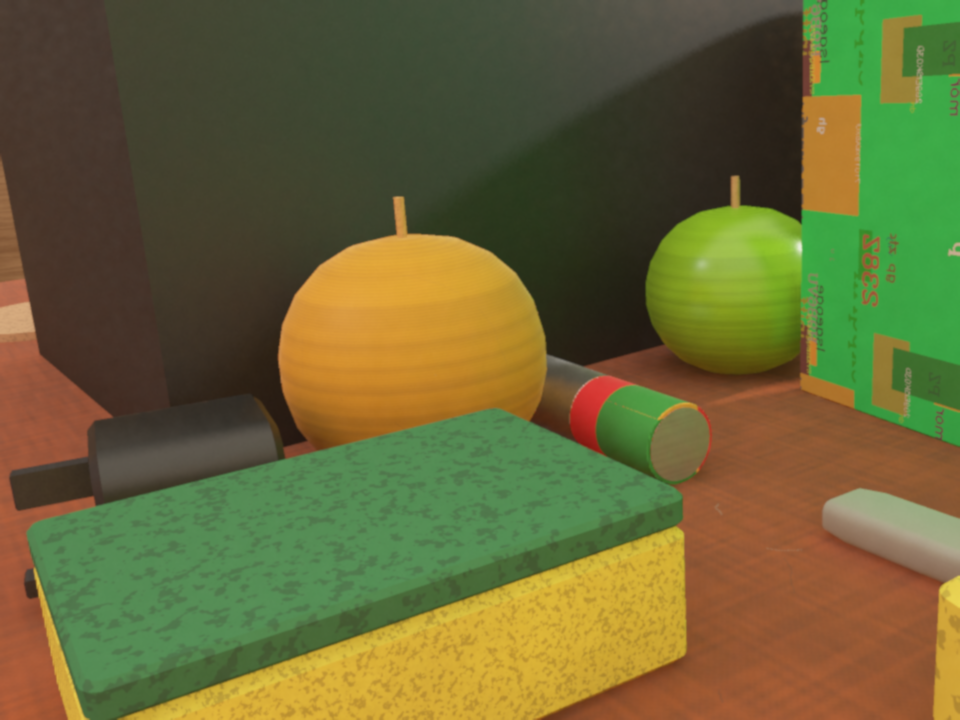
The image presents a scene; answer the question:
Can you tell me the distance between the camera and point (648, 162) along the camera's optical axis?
0.363m

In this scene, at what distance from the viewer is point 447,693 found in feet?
0.496

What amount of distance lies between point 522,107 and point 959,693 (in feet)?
0.774

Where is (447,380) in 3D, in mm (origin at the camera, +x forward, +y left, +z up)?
(233, 8, -5)

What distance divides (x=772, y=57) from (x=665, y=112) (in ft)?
0.195

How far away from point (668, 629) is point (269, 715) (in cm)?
7.0

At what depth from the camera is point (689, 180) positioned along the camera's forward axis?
37.6 centimetres

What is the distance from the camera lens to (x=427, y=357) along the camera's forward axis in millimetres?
231

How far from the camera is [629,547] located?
16.5 centimetres

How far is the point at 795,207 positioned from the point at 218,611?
0.332 meters

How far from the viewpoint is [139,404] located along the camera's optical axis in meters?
0.311

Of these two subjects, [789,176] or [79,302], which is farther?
[789,176]

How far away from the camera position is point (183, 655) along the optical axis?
5.12 inches

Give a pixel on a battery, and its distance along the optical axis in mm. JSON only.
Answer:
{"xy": [624, 421], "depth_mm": 254}

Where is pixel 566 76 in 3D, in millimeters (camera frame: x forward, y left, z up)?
(336, -29, 95)

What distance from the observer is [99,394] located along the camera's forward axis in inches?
14.08

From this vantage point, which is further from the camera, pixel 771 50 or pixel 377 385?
pixel 771 50

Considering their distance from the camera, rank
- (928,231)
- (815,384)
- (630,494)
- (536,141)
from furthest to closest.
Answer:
(536,141) > (815,384) > (928,231) > (630,494)
